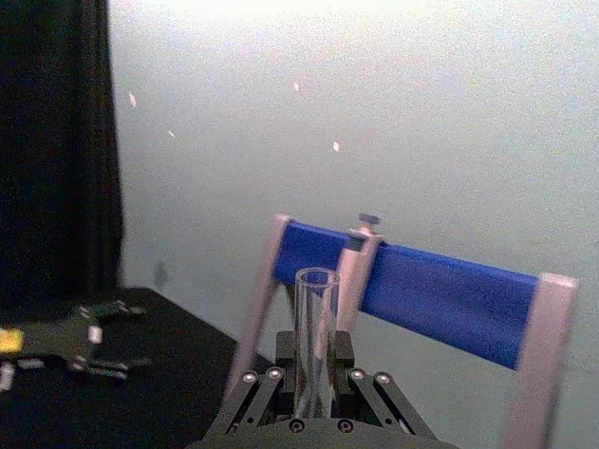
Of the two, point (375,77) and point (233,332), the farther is point (233,332).
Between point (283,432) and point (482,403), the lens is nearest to point (283,432).
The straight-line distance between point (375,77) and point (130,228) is 76.8 centimeters.
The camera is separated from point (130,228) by 97.5 centimeters.
